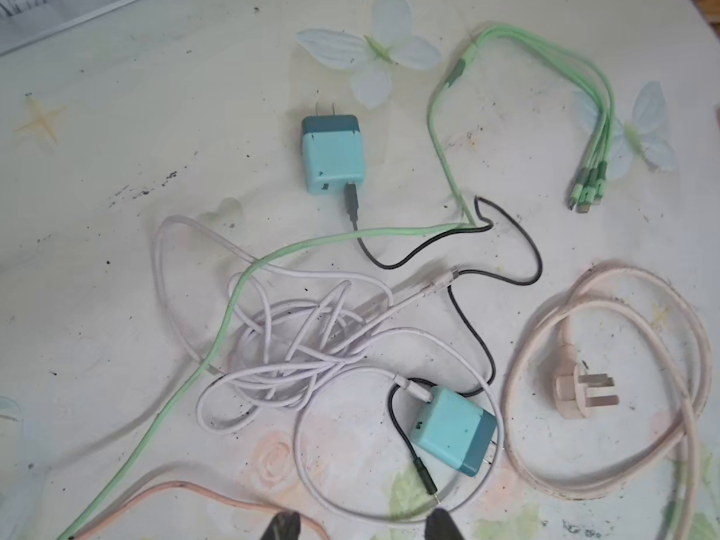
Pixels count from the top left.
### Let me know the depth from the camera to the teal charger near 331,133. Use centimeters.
27.9 centimeters

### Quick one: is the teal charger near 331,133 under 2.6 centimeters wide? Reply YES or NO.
NO

